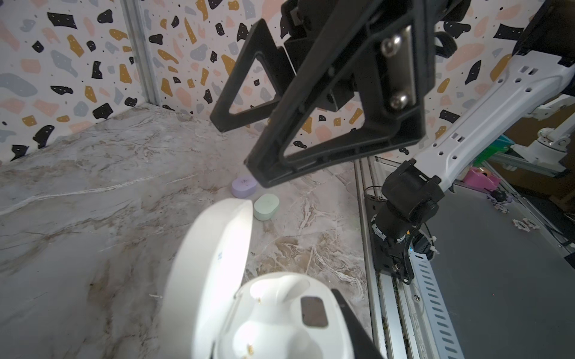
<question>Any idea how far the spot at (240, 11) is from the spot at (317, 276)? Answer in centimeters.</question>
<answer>Roughly 63.9 cm.</answer>
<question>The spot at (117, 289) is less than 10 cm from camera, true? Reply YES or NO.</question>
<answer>NO.</answer>
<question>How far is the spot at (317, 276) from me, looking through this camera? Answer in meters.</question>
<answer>Roughly 0.342 m.</answer>
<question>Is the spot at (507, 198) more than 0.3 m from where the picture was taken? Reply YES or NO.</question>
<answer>YES.</answer>
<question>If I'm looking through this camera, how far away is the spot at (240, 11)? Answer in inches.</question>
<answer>Roughly 21.2 in.</answer>
